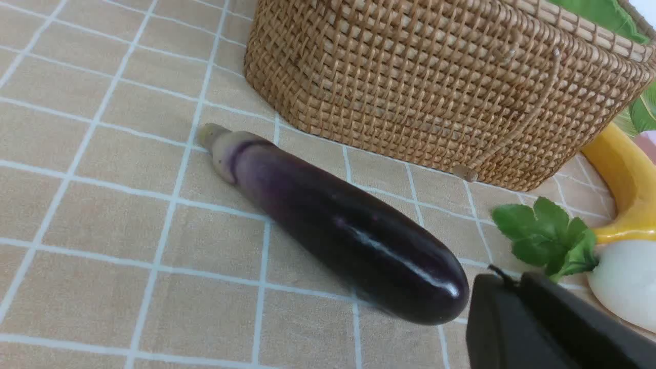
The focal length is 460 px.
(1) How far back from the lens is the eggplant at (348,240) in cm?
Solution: approximately 20.7 centimetres
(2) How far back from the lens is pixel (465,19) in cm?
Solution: approximately 24.0 centimetres
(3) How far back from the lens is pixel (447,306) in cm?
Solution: approximately 20.6 centimetres
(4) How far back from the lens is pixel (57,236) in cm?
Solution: approximately 20.1 centimetres
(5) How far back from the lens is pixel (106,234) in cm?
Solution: approximately 21.0 centimetres
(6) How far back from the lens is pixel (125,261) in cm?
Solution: approximately 20.5 centimetres
